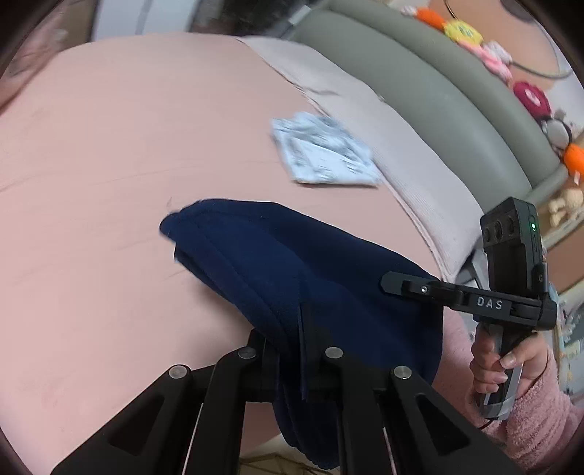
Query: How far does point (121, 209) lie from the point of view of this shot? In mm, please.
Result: 229
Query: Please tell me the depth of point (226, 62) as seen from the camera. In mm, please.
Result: 566
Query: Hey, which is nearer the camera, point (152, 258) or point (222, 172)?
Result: point (152, 258)
